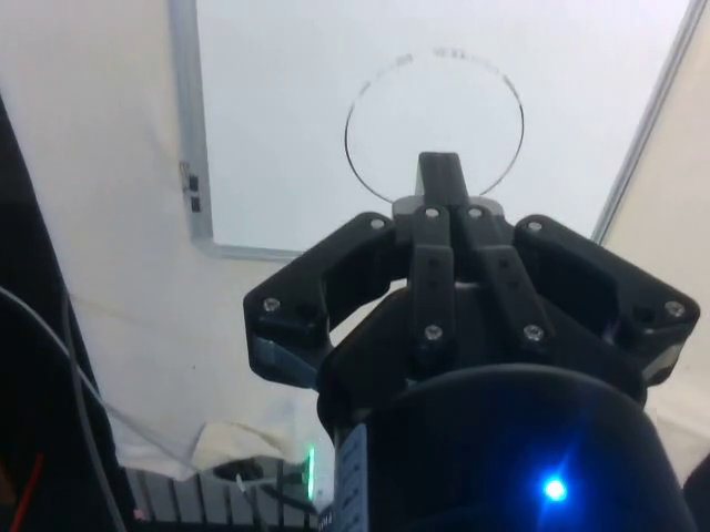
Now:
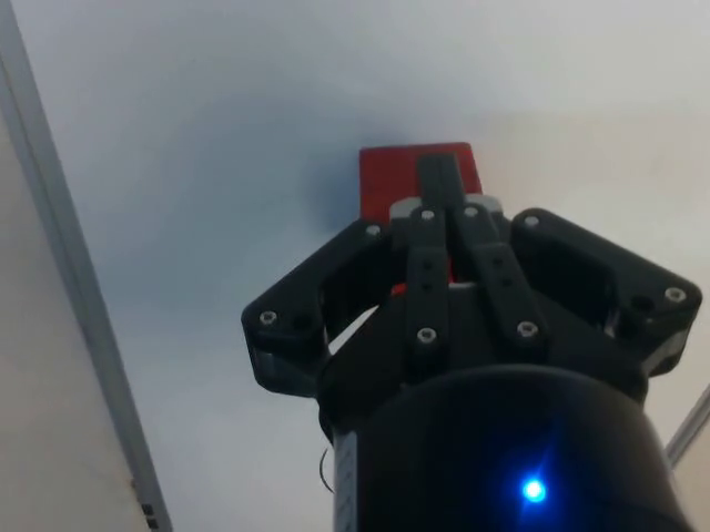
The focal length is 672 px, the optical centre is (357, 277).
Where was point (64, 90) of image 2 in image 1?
out of view
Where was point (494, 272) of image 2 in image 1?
moved
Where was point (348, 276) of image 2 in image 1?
moved
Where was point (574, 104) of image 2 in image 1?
out of view
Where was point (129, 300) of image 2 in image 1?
out of view
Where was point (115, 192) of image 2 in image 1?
out of view
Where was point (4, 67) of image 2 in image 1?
out of view
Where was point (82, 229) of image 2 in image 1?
out of view
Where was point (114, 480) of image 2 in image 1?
[169, 153]
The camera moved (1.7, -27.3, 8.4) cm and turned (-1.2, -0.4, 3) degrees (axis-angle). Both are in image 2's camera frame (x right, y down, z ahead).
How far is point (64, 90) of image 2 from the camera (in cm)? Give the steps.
In image 1: out of view, so can't triangulate
Estimated depth: about 29.2 cm
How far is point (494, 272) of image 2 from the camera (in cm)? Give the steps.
In image 1: it moved, so can't triangulate
Estimated depth: about 15.5 cm
